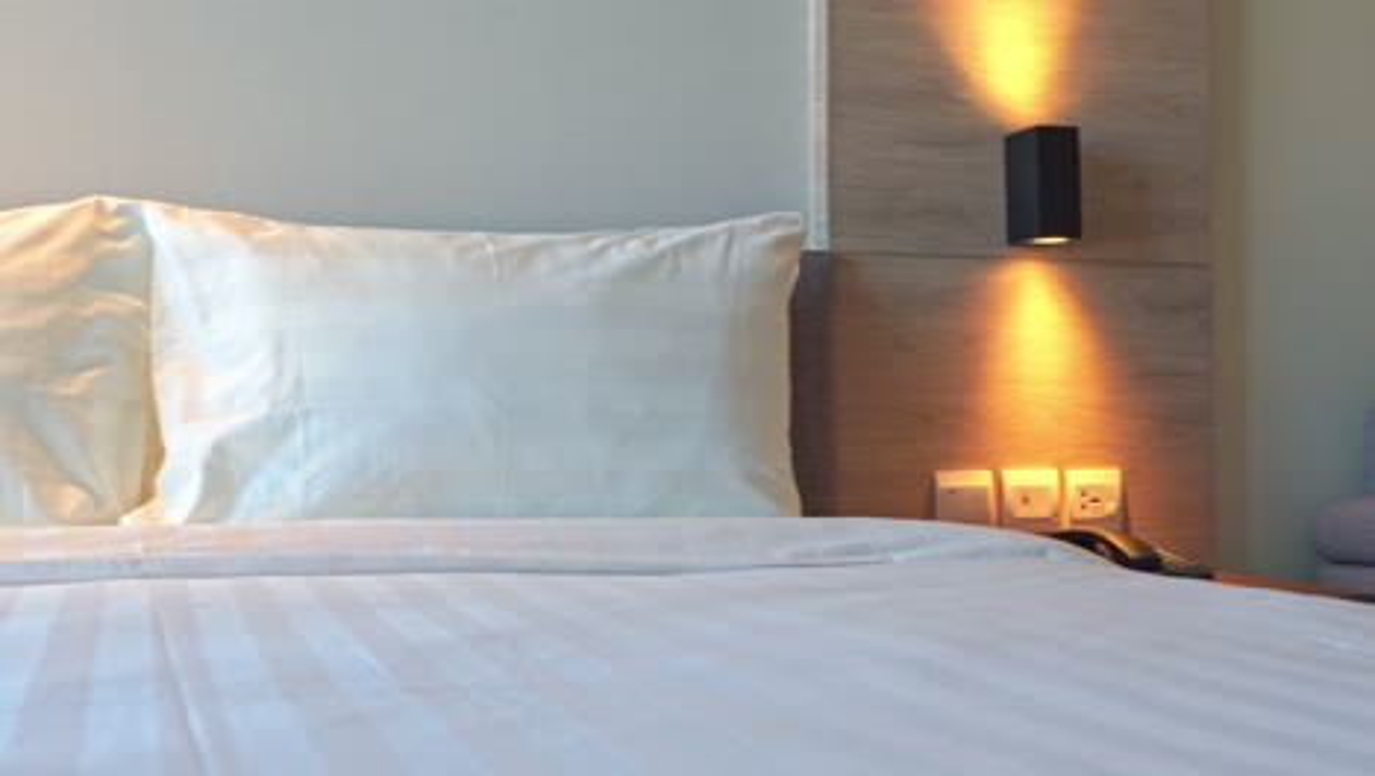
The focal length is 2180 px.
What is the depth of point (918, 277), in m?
2.83
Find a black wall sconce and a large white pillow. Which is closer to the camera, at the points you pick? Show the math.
Black wall sconce: pixel (1044, 186), depth ≈ 278.9 cm
Large white pillow: pixel (468, 371), depth ≈ 240.9 cm
Compare the depths: 240.9 < 278.9
Answer: large white pillow
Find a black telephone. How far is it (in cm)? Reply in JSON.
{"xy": [1132, 554], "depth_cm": 261.8}
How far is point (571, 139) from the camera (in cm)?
274.1
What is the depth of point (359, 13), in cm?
267.1
